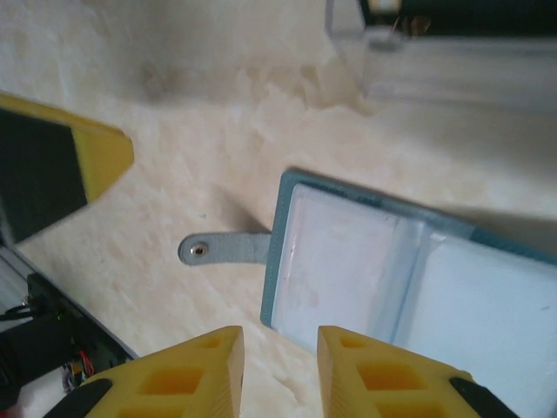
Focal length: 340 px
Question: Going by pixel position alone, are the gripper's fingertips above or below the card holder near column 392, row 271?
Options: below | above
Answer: below

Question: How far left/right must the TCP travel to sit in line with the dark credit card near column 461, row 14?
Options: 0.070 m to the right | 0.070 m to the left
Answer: 0.070 m to the right

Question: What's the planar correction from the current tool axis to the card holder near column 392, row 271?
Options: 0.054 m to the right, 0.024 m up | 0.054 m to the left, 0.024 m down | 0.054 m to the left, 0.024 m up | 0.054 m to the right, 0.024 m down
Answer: 0.054 m to the right, 0.024 m down

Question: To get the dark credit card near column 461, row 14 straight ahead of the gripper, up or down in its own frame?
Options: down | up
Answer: up

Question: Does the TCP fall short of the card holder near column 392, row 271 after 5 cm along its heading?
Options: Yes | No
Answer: Yes

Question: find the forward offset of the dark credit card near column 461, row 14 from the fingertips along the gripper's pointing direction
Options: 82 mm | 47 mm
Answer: 82 mm

